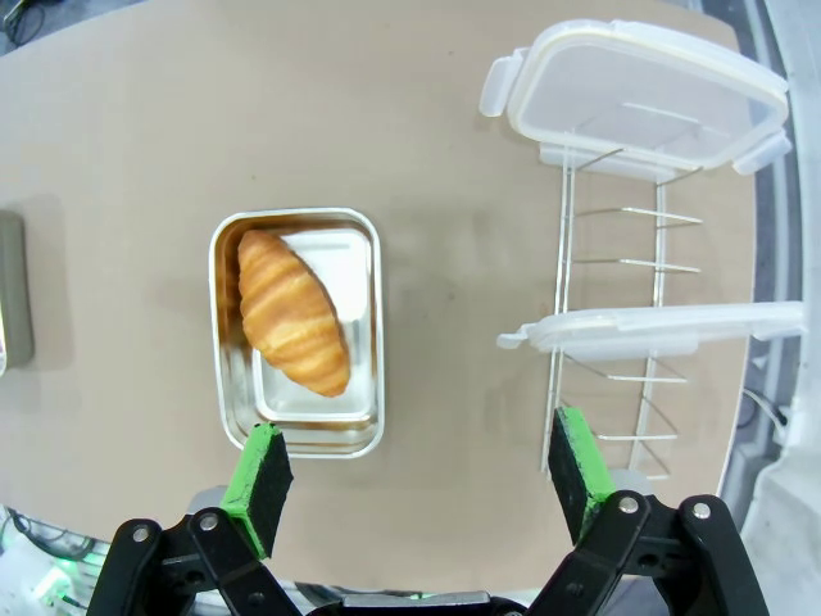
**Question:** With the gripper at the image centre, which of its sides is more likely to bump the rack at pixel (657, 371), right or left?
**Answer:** right

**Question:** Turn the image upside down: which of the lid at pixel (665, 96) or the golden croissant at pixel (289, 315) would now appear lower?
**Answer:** the lid

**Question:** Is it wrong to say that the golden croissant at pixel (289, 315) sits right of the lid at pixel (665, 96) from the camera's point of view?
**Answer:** yes

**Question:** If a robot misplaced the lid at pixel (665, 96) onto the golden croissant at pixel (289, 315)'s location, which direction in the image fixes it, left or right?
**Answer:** right

